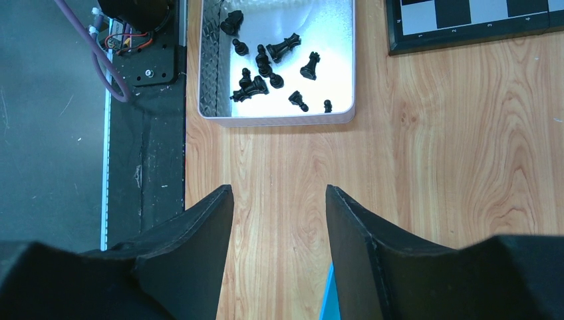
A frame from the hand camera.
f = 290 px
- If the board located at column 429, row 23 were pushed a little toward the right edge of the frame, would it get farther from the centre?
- Yes.
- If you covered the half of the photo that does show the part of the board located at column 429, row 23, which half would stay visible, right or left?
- Left.
